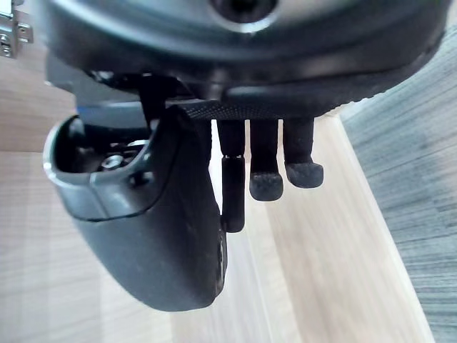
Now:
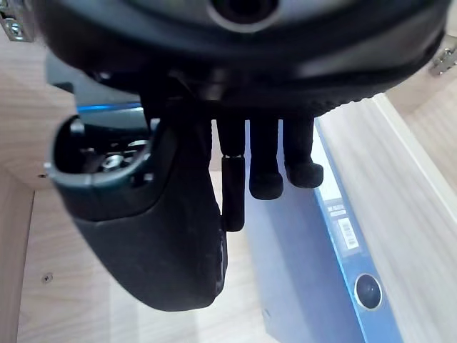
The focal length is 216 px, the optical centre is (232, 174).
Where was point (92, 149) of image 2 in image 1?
on the gripper
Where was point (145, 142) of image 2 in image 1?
on the gripper
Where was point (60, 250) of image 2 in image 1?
out of view
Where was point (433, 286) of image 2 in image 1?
hidden
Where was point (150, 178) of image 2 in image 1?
on the gripper
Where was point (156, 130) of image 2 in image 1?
on the gripper
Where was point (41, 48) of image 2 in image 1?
[20, 64]
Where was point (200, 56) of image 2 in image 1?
on the gripper
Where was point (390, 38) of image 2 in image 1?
on the gripper
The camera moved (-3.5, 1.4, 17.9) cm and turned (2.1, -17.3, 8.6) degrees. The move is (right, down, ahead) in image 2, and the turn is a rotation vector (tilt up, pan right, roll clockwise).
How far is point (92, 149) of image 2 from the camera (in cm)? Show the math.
Same point in image 1: it moves with the camera, so can't triangulate
Depth by eye ≈ 5.2 cm
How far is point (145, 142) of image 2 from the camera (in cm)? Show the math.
Same point in image 1: it moves with the camera, so can't triangulate
Depth by eye ≈ 5.0 cm
